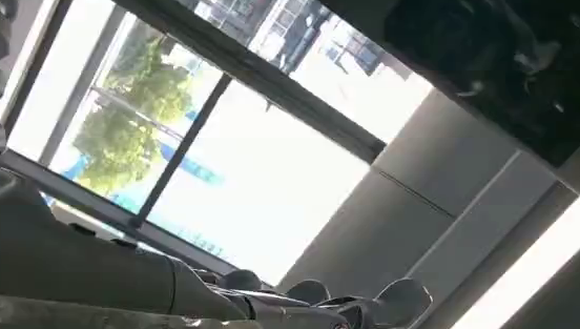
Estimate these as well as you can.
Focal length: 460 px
The distance from the camera to the point at x=82, y=129 is 2.53m.
The 3D distance between the point at x=82, y=129 and the point at x=485, y=266 comes to 2.27m.
The point at x=182, y=26 appears at a camera distance of 2.33m.
Between the point at x=282, y=109 and the point at x=182, y=26, the distance is 0.66m.
Relative to the camera, the point at x=485, y=266 sits at a depth of 2.29m.
The segment joining the point at x=324, y=183 and the point at x=327, y=58 has a length of 0.71m.
Comparing how far the point at x=518, y=76 and the point at x=324, y=183 are from the camera, the farther is the point at x=324, y=183.
